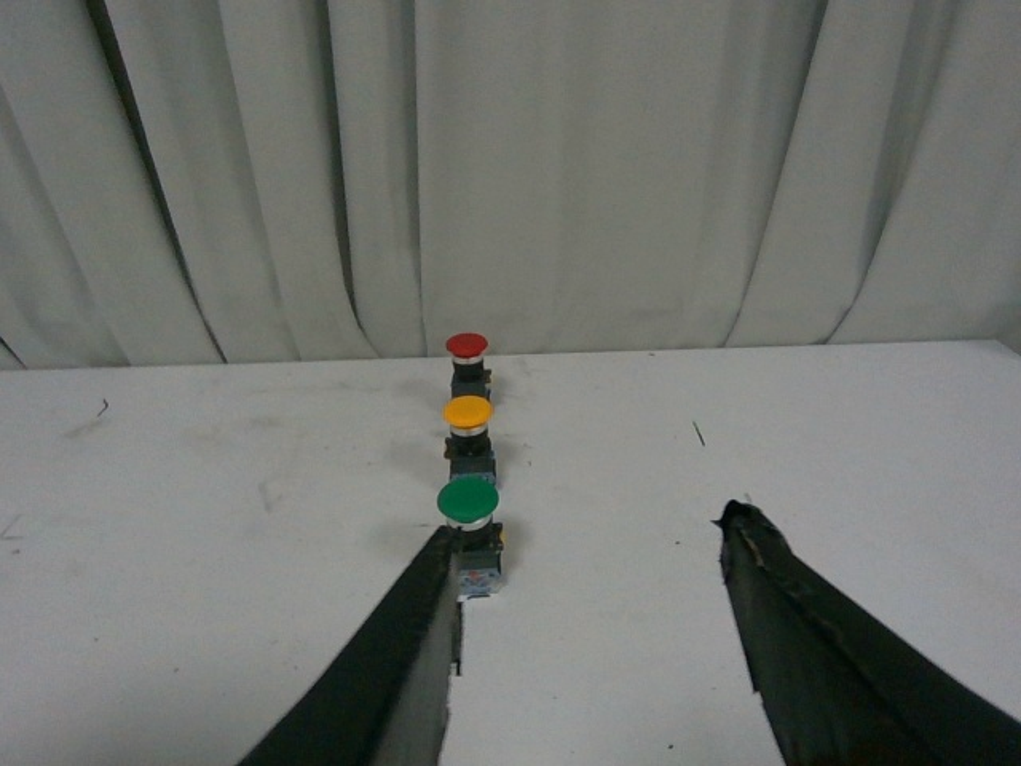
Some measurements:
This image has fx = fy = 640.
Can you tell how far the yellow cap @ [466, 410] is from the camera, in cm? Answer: Roughly 48.0 cm.
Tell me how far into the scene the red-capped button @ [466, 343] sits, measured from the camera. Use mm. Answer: 582 mm or so.
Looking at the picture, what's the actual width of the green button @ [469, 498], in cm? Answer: I'd say 3.8 cm.
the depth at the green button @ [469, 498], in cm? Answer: Looks like 39.6 cm.
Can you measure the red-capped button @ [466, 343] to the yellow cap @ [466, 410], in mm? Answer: Around 117 mm.
